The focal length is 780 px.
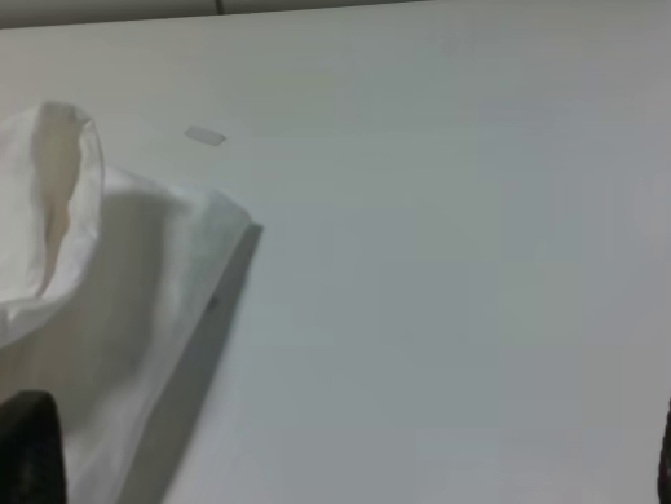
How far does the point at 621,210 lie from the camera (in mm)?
458

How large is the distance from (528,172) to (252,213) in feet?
0.565

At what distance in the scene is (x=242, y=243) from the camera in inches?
18.28

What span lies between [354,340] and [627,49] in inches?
12.35

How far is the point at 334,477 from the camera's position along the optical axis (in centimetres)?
36.0

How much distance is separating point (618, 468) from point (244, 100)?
0.347 metres

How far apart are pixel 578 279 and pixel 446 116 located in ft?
0.515

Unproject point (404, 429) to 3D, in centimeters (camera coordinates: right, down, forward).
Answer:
(3.3, 8.5, 37.3)

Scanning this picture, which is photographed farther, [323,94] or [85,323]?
[323,94]

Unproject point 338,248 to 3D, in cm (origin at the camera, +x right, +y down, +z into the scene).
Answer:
(0.2, -0.2, 45.4)

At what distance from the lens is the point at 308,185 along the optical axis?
0.492 m

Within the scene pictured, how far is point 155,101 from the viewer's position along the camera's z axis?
56.3 cm

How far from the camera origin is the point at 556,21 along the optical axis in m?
0.591

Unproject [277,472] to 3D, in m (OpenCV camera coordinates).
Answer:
(-0.027, 0.102, 0.363)

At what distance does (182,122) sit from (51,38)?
16.8cm

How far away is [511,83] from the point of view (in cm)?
54.6

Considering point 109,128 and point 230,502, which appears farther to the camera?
point 109,128

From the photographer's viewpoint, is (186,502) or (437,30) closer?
(186,502)

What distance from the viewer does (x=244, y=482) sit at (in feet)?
1.183

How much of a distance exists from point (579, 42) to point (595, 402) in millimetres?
302

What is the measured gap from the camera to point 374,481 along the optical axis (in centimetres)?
35.7
